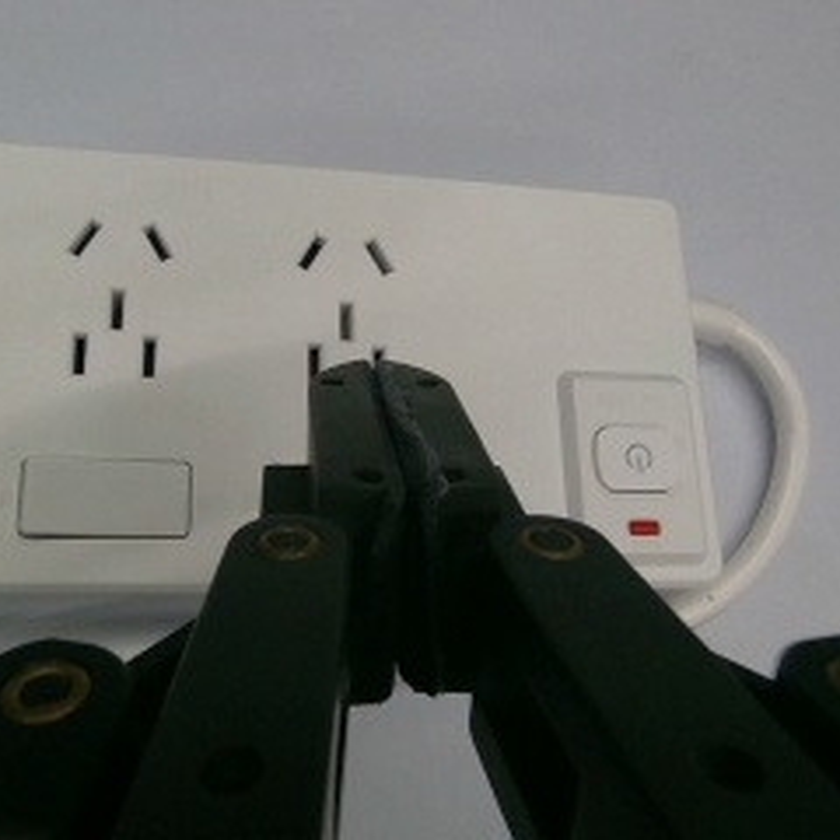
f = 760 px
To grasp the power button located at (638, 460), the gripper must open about 1.3 cm.
